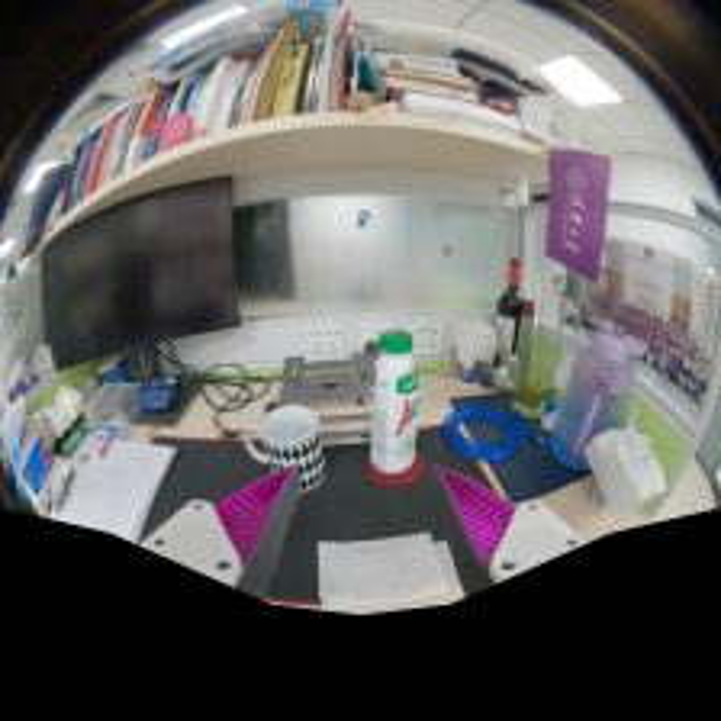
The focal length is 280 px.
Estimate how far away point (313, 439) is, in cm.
33.5
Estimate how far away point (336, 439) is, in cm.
44.9
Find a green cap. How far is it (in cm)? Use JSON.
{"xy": [391, 342], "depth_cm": 32.1}
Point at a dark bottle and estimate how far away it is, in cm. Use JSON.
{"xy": [510, 307], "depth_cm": 57.2}
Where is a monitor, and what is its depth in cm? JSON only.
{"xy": [159, 265], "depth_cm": 43.0}
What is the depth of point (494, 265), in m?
0.627
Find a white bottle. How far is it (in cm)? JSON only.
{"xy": [397, 394], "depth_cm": 33.5}
